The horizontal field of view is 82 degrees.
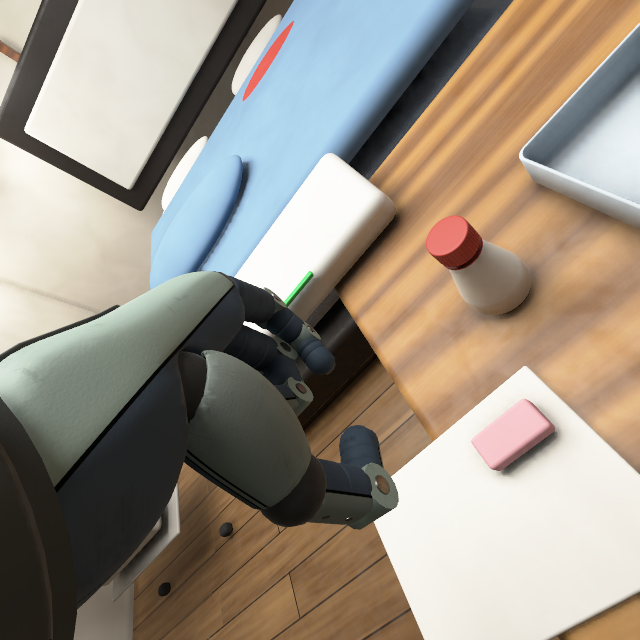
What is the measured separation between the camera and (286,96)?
1299 mm

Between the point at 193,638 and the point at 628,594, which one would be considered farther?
the point at 193,638

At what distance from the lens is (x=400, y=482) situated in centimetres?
31.0

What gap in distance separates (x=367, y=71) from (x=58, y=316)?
10.896ft

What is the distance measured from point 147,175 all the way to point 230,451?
9.704 ft

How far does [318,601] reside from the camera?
1.217 meters

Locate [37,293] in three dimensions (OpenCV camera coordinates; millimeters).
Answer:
(-2466, -231, 3211)

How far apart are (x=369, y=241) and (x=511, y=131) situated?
17.6 centimetres

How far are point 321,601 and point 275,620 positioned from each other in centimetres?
24.4

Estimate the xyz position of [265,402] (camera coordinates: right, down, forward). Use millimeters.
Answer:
(-12, 19, 83)

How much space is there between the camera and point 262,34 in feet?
6.623

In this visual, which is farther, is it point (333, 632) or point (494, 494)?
point (333, 632)

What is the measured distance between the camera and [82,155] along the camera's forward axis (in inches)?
92.69

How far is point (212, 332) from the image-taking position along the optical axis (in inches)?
3.70

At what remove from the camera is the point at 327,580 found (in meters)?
1.220

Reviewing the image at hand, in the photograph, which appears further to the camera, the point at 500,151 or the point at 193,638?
the point at 193,638

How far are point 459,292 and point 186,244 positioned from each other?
1163 millimetres

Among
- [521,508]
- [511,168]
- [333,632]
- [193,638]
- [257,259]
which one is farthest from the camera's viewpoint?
[193,638]

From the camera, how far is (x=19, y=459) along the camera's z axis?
0.046 metres

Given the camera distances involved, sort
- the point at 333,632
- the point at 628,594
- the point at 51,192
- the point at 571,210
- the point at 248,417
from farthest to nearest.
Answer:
1. the point at 51,192
2. the point at 333,632
3. the point at 571,210
4. the point at 628,594
5. the point at 248,417

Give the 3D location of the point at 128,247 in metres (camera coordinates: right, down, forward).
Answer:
(-1.679, -0.636, 3.225)

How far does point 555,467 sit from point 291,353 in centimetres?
20.0

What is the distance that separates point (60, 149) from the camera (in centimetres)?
229.8
